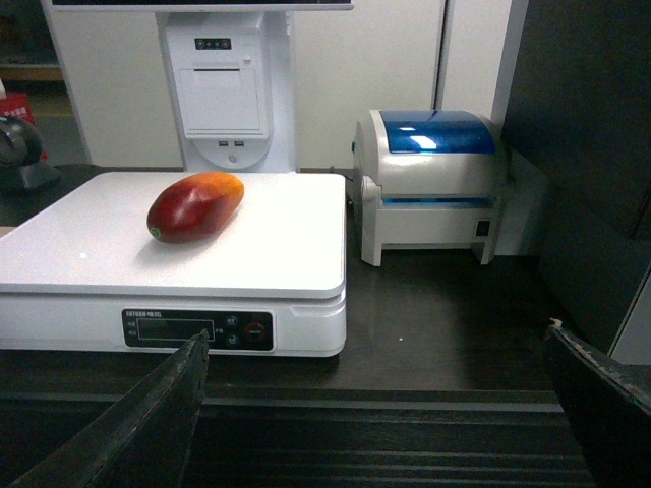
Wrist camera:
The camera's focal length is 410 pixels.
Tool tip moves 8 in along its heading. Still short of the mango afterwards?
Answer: Yes
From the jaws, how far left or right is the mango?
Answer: Left 5.5 in
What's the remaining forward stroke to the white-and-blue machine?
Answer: About 15.0 in
